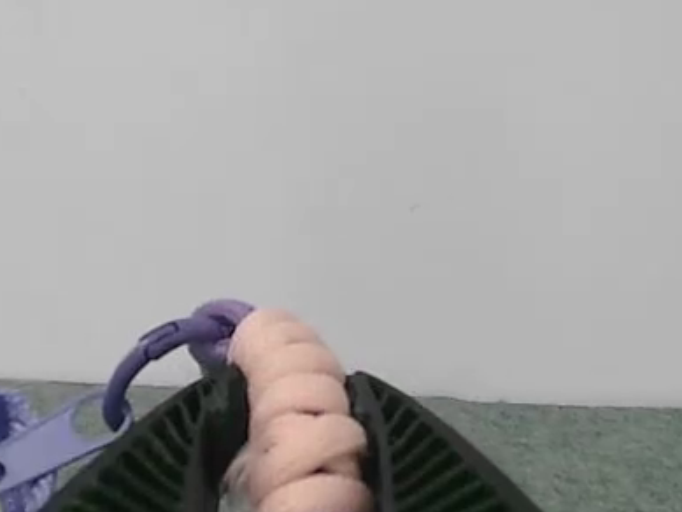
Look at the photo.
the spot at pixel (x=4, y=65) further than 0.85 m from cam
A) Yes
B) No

B

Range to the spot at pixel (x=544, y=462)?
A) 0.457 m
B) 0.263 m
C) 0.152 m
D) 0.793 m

A

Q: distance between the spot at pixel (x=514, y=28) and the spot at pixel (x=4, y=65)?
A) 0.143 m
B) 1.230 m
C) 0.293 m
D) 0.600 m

C

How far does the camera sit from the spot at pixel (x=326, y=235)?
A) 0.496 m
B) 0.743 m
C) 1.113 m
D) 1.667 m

A

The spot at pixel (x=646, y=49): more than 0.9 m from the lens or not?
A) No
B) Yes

A

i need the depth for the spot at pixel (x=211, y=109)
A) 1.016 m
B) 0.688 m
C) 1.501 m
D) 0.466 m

D

